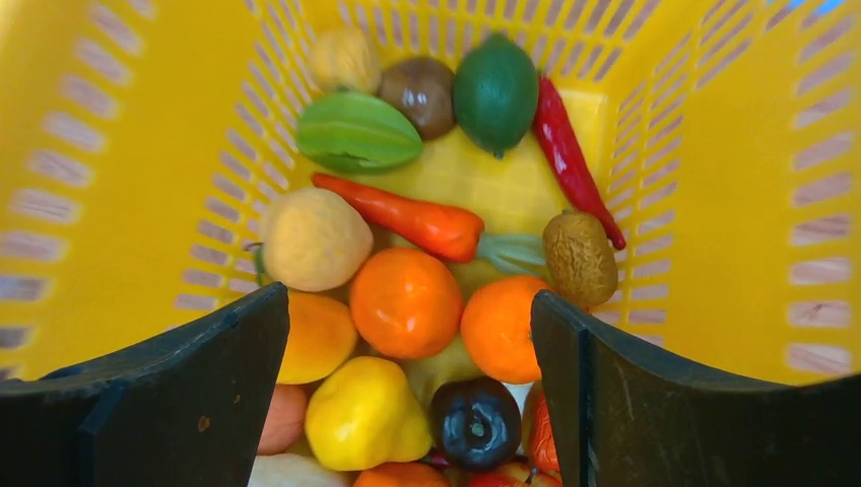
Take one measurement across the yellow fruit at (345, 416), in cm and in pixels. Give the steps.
Physical size: about 7.6 cm
Edges: (304, 424), (419, 402)
Size in the image = sqrt((419 - 304)^2 + (424 - 402)^2) = 117 px
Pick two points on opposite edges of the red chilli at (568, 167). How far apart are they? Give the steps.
Physical size: about 2.6 cm
Edges: (554, 174), (585, 161)
Size in the image = sqrt((585 - 554)^2 + (174 - 161)^2) = 34 px
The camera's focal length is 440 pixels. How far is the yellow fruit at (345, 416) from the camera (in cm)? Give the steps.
Distance from the camera = focal length * physical size / size in the image = 440 * 7.6 / 117 = 28.6 cm
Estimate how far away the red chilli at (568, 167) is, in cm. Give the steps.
Distance from the camera = focal length * physical size / size in the image = 440 * 2.6 / 34 = 33.6 cm
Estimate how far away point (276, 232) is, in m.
0.281
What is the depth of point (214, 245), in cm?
27.0
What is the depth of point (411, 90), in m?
0.351
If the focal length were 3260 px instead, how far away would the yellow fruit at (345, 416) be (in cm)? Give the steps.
Distance from the camera = focal length * physical size / size in the image = 3260 * 7.6 / 117 = 211.8 cm
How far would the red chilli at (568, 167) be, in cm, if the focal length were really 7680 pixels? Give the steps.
Distance from the camera = focal length * physical size / size in the image = 7680 * 2.6 / 34 = 587.3 cm
